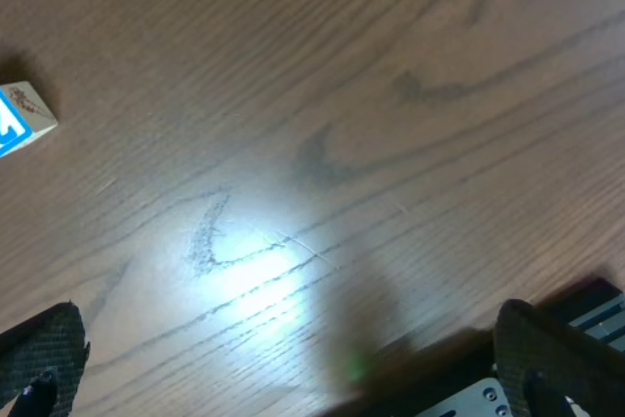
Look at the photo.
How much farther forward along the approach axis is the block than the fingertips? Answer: 14.2 cm
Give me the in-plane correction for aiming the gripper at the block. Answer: left by 14.5 cm / up by 0.9 cm
